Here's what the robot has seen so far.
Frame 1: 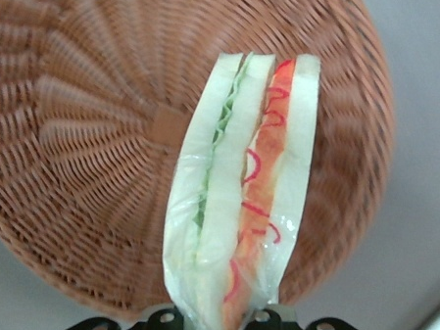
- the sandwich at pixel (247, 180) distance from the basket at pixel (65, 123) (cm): 21.1
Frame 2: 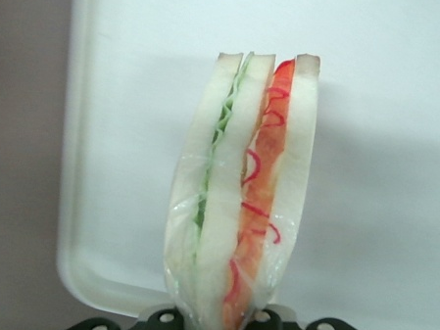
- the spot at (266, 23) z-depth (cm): 22.3
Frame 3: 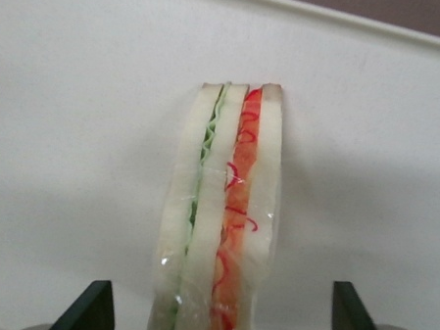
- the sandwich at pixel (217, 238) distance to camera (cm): 15.7
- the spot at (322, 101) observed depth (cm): 21.8
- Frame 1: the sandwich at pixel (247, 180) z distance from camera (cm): 13.6
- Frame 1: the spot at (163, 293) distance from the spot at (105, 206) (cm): 8.3
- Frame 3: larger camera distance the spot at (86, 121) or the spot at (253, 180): spot at (86, 121)
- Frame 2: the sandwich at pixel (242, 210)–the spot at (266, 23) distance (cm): 13.7
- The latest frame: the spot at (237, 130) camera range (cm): 18.6
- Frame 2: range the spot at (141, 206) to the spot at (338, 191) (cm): 13.5
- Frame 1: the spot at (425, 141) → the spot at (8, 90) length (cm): 30.4
